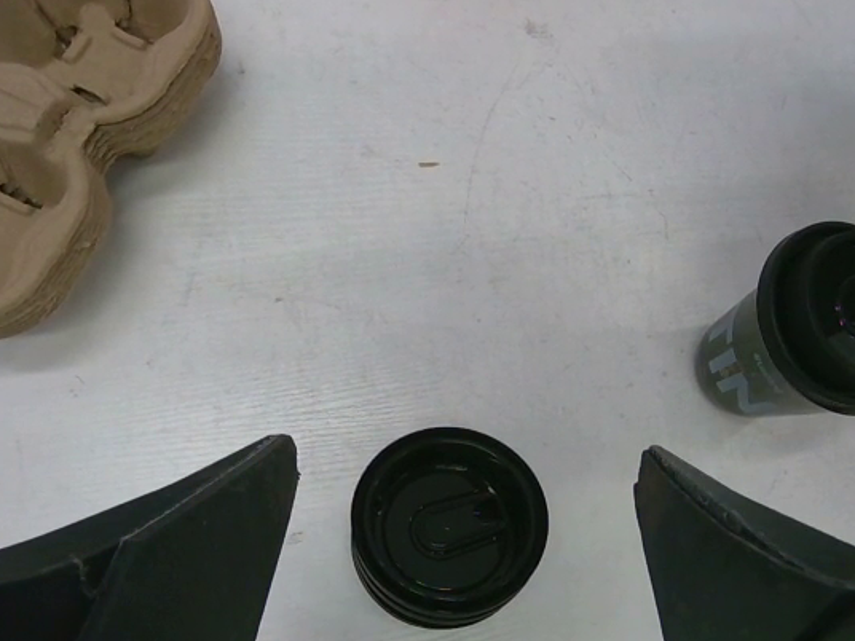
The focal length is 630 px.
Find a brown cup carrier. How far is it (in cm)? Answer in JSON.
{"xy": [90, 77], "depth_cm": 32.4}
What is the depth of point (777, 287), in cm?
29.1
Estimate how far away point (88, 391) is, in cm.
32.1
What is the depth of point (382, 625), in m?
0.325
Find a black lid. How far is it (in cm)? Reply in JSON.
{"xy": [450, 515], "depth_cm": 29.8}
